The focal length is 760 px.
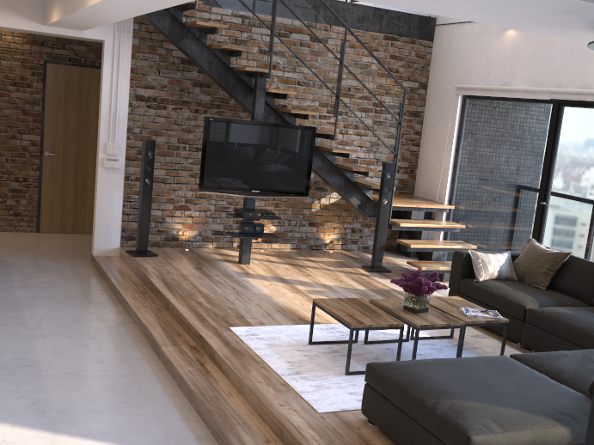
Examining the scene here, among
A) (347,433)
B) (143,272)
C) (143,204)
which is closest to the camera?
(347,433)

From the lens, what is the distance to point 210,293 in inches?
268

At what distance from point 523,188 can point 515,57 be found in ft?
4.57

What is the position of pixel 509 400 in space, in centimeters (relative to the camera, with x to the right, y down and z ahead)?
(107, 90, 378)

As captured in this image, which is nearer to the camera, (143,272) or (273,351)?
(273,351)

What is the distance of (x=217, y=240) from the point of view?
28.9 ft

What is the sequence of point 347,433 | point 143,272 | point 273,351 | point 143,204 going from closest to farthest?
point 347,433 < point 273,351 < point 143,272 < point 143,204

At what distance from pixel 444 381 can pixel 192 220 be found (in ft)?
16.9

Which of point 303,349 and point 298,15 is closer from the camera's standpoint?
point 303,349

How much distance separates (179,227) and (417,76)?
3485 millimetres

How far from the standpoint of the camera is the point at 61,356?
5.45 m

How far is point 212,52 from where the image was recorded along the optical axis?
7892 mm

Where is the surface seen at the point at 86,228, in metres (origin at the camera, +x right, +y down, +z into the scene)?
(-2.71, 0.08, 9.94)

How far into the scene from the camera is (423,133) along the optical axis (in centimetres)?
960

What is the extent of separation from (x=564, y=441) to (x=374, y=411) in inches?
40.6

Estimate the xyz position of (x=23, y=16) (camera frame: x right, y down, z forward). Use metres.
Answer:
(-2.66, -2.00, 7.61)

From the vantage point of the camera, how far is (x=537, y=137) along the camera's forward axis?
7.77 m

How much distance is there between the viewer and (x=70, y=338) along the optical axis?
585cm

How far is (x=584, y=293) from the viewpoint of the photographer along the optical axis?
6.30 m

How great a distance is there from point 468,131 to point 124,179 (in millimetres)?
3944

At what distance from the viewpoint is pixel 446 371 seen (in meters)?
4.13

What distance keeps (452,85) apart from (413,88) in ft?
1.89
